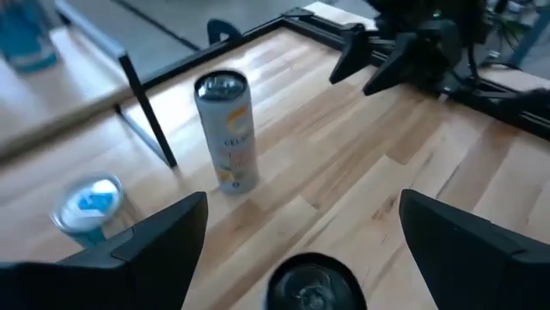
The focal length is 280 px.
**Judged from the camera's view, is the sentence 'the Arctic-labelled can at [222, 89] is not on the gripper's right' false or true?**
true

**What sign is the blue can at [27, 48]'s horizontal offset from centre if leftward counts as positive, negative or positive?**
positive

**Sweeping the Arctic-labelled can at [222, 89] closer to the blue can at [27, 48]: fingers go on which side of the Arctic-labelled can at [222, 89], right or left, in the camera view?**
right

